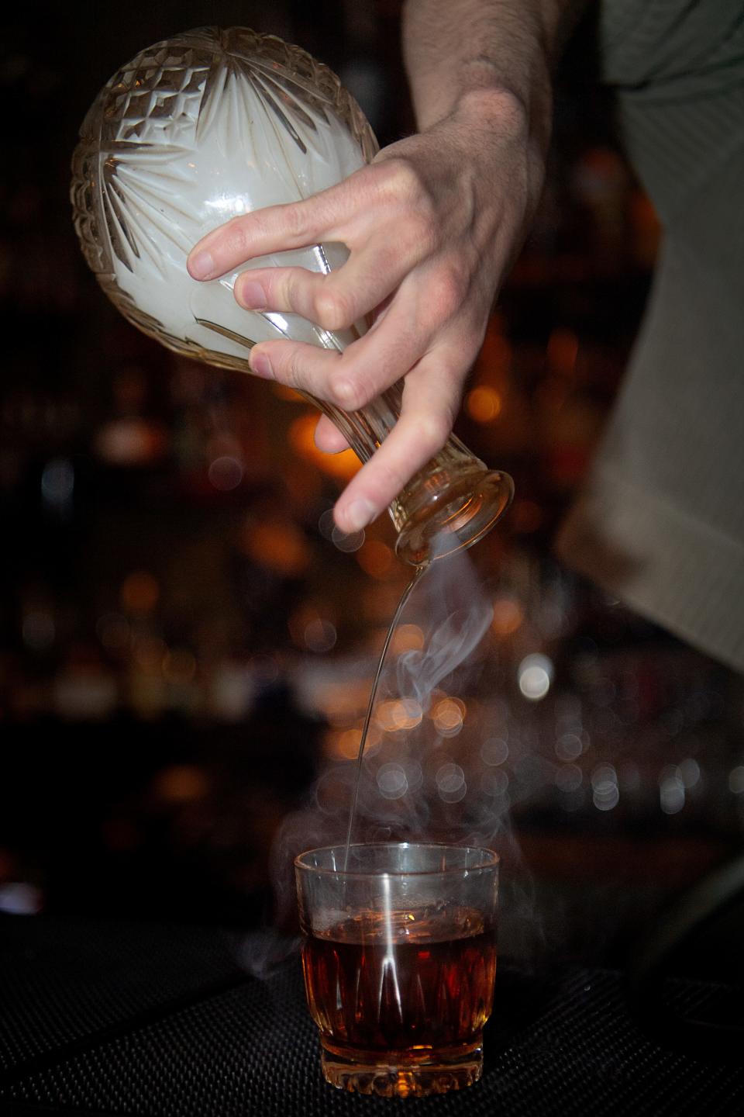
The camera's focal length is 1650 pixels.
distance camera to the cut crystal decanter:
25 in
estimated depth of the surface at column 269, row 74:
26 in
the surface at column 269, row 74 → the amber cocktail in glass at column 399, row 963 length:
14 in
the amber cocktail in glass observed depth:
25 in
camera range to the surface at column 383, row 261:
23 in
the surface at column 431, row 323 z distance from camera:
24 in
